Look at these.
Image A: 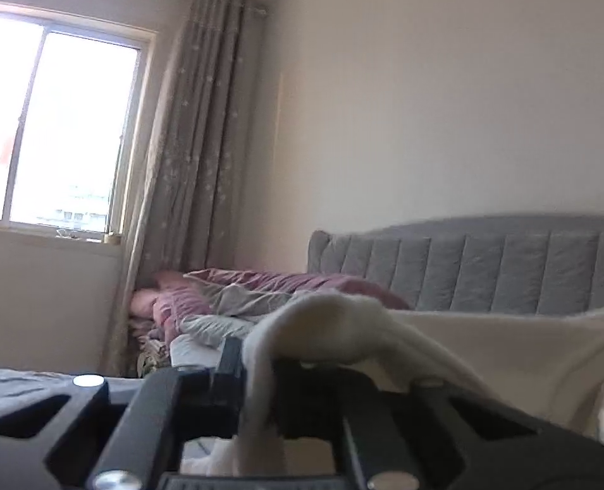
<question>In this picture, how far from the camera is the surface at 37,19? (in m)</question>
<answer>2.24</answer>
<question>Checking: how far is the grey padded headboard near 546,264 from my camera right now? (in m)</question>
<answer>1.03</answer>
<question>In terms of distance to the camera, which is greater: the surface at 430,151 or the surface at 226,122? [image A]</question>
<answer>surface at 226,122</answer>
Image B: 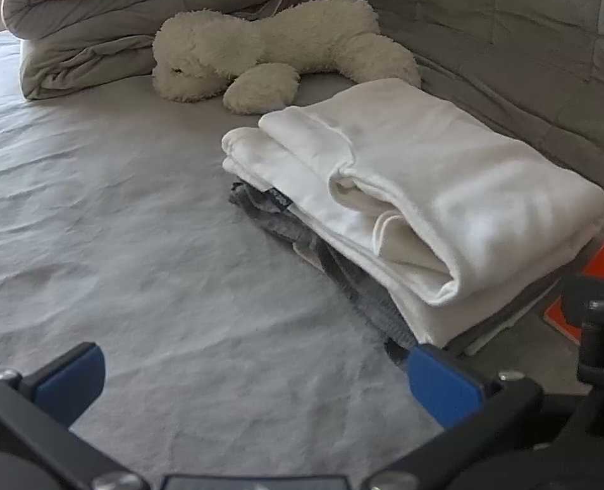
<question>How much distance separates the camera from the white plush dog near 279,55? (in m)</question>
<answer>0.51</answer>
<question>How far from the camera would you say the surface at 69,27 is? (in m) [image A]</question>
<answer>2.35</answer>
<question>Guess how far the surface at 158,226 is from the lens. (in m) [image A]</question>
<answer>2.49</answer>
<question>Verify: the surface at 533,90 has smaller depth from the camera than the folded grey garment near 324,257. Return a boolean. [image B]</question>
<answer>False</answer>
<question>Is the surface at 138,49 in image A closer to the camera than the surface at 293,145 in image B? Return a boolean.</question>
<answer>False</answer>
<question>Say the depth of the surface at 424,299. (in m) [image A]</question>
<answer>1.35</answer>
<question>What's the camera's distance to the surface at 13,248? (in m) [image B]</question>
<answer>0.31</answer>
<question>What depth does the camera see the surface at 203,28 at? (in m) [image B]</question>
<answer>0.48</answer>
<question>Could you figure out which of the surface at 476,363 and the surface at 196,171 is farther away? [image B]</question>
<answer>surface at 196,171</answer>
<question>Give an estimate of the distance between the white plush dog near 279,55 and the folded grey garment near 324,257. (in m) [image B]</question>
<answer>0.32</answer>
